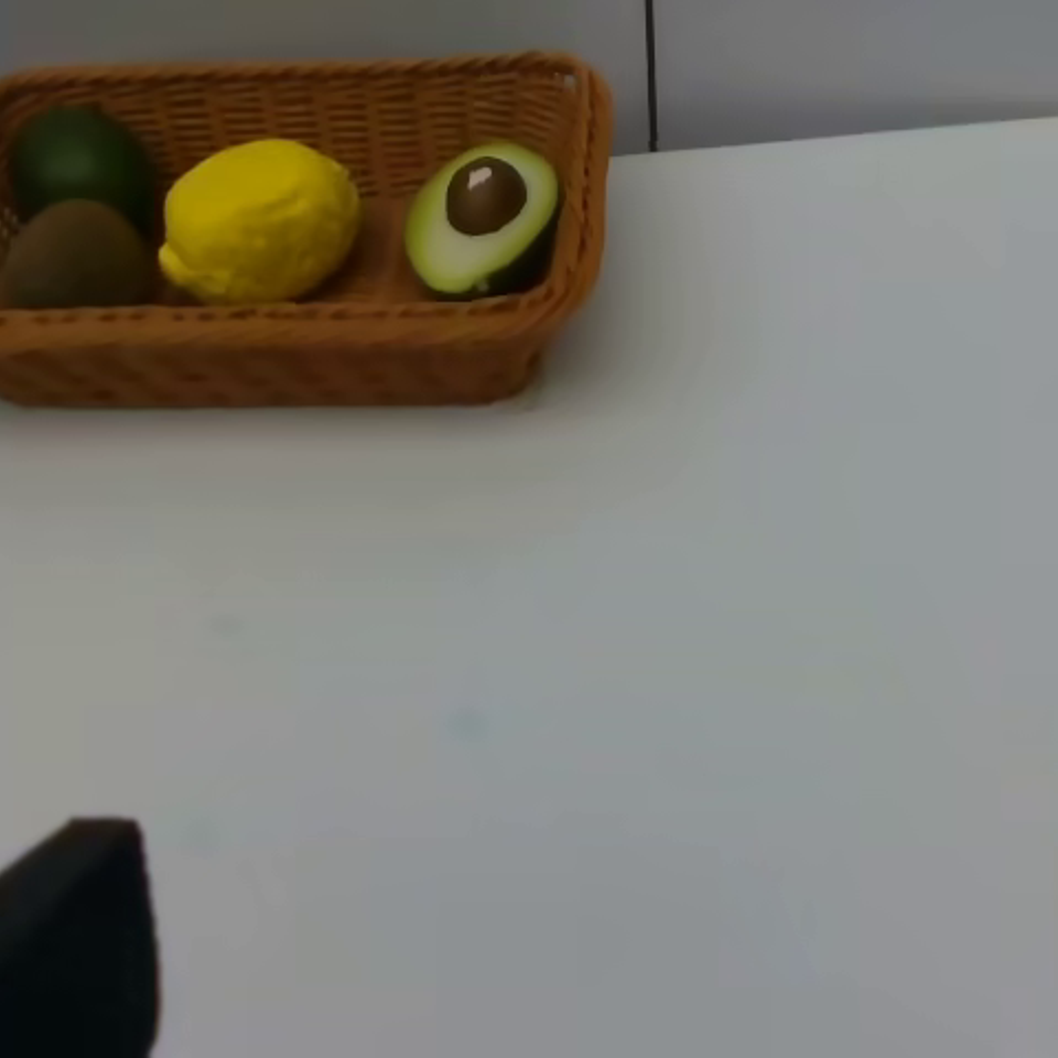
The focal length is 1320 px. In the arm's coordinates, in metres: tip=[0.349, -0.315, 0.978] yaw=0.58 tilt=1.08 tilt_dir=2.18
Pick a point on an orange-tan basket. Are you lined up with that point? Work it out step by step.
Orange-tan basket: pixel (369, 340)
Where the gripper would land, going straight down: below the picture
Error right in the picture ≈ -0.087 m
Error up in the picture ≈ 0.305 m
Picture right, in the arm's axes = (cos(yaw), sin(yaw)) = (cos(0.58), sin(0.58)) = (0.836, 0.548)
Picture up, in the arm's axes = (-sin(yaw), cos(yaw)) = (-0.548, 0.836)
Move = error right · picture right + error up · picture up = -0.087 · (0.836, 0.548) + 0.305 · (-0.548, 0.836) = (-0.240, 0.207) m
Target = tip + move = (0.349, -0.315) + (-0.240, 0.207) = (0.109, -0.108) m
Distance to move = √((-0.240)² + 0.207²) = 0.317 m
Lined up (within 0.02 m)? 0.317 ≥ 0.02, so no
